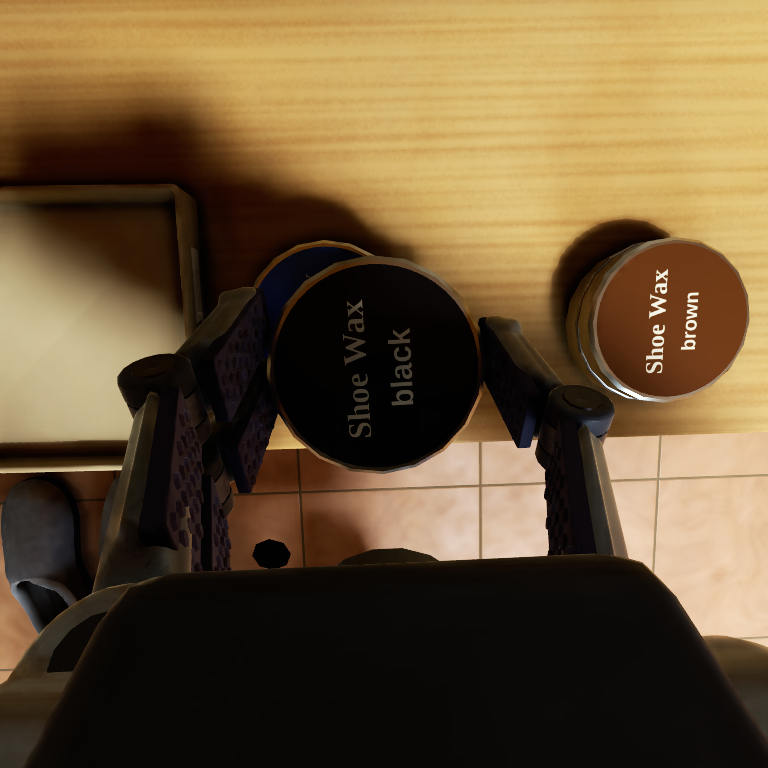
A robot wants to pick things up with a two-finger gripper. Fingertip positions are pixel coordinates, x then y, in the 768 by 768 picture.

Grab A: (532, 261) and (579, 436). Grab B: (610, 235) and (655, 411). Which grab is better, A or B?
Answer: B

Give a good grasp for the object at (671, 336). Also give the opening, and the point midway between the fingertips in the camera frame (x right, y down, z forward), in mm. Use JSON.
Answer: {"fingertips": [[641, 415], [643, 225]], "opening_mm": 90, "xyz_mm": [123, -29, 195]}

